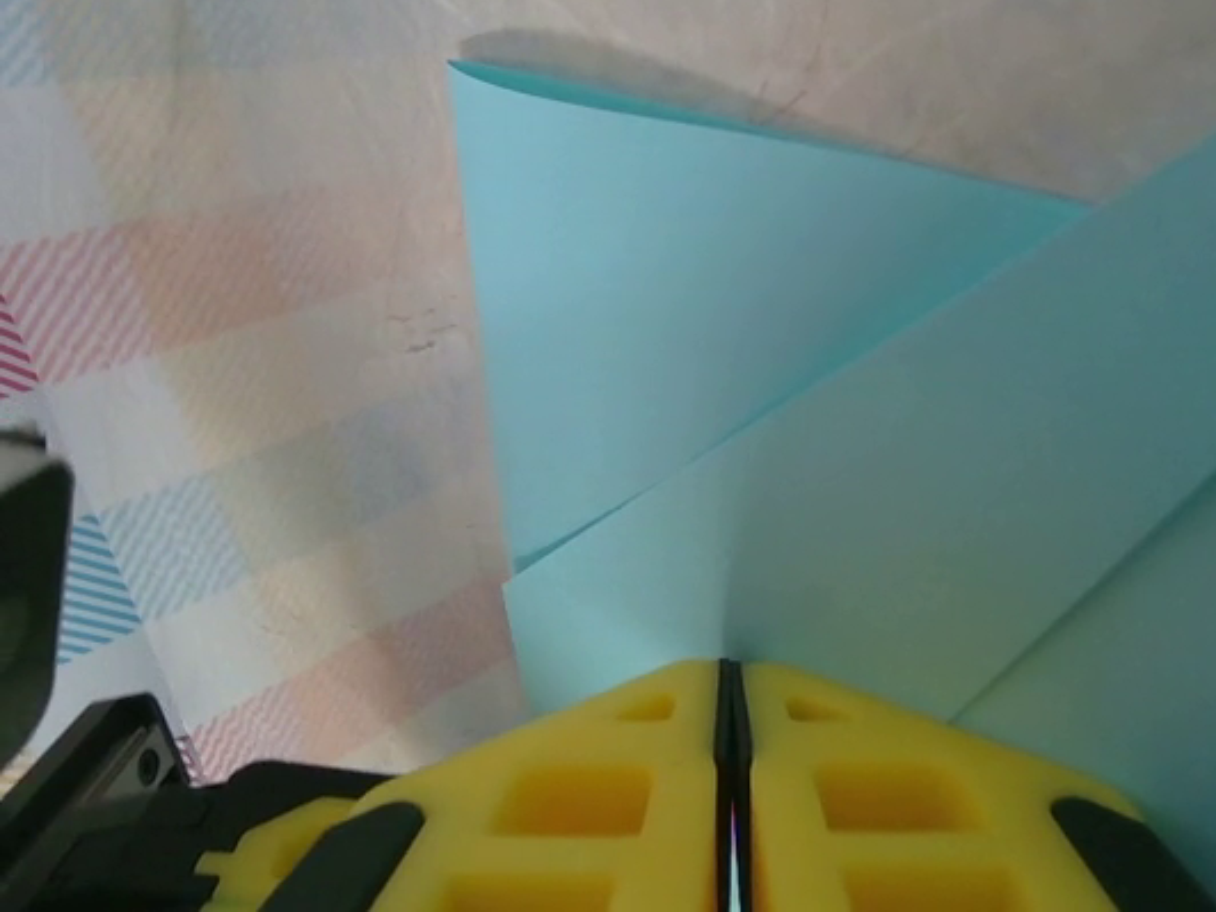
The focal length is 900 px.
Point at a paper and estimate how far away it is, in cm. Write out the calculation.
Location: (917, 513)
Edge pixels: (869, 352), (1044, 629)
Size in pixels = √((1044 − 869)² + (629 − 352)²) = 328 px
Actual size ≈ 2.3 cm
Depth = focal length × actual size ÷ size in pixels = 900 × 2.3 ÷ 328 = 6.3 cm
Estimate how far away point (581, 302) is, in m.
0.09
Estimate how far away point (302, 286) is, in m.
0.15
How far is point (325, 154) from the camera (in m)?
0.12
